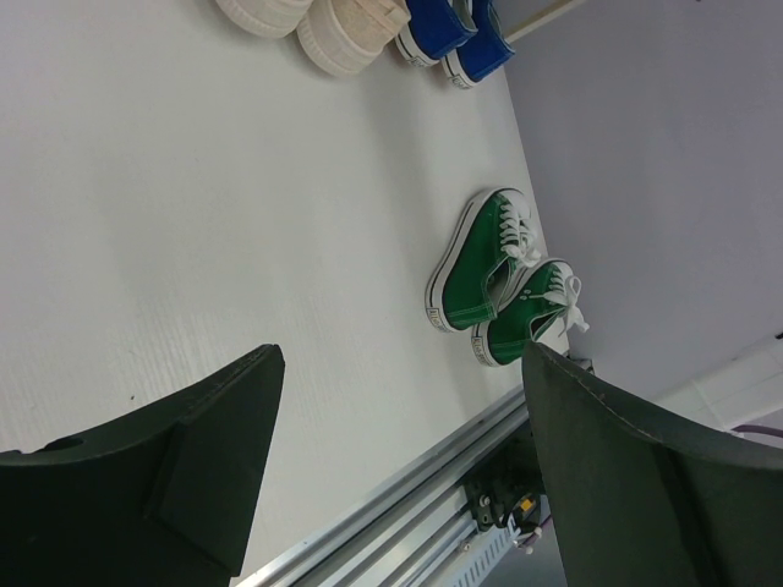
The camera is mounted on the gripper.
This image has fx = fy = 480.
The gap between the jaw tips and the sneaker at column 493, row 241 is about forty-four centimetres.
